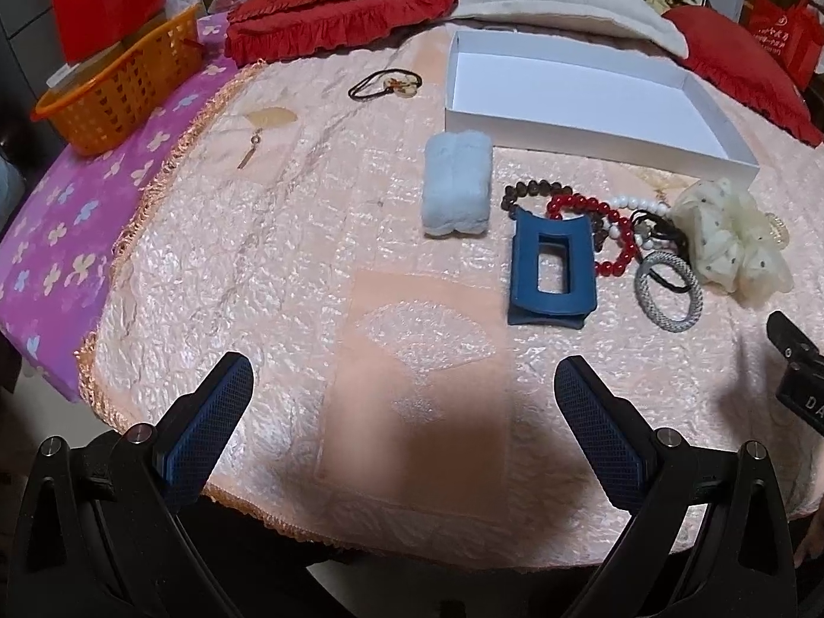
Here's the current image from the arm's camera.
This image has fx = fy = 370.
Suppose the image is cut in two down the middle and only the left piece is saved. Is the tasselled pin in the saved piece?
yes
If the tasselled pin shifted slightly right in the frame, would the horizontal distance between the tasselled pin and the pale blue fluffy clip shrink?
yes
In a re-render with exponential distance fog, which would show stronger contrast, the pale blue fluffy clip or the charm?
the pale blue fluffy clip
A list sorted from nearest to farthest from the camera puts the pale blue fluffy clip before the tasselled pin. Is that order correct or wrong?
correct
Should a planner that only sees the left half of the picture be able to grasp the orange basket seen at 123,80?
yes
